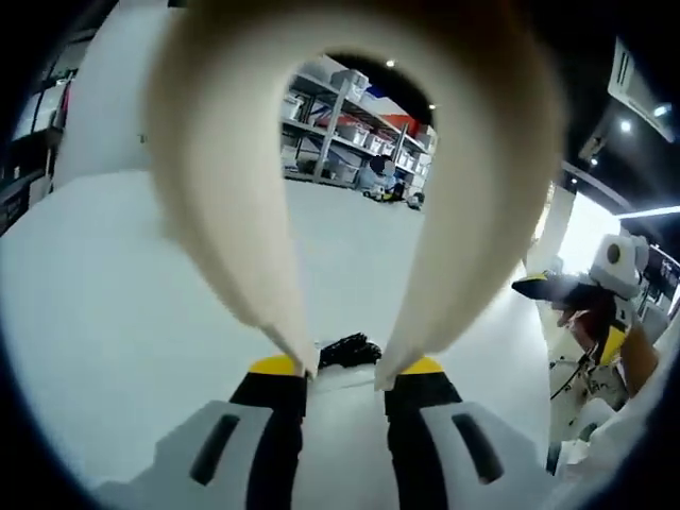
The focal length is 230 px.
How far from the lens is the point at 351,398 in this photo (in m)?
0.118

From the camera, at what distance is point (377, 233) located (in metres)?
0.524

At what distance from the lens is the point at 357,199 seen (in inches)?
40.77

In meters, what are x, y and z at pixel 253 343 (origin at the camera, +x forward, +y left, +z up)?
(0.137, 0.063, -0.061)

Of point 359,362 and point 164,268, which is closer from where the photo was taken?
point 359,362

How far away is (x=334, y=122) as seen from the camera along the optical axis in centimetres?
223.4

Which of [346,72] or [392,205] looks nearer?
[392,205]

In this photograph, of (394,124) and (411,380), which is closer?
(411,380)

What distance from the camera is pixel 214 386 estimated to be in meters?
0.096

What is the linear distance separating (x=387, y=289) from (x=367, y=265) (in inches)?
2.51

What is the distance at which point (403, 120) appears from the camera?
3882 millimetres

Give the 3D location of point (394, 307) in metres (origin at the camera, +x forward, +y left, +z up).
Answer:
(0.233, -0.053, -0.056)

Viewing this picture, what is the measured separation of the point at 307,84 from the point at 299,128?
59.2 cm

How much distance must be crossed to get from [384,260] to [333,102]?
297.7 cm

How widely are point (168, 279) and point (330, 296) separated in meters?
0.163

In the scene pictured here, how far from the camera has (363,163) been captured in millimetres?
3581

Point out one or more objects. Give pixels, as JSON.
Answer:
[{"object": "white table", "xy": [116, 318]}]

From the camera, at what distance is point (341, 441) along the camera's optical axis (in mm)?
88
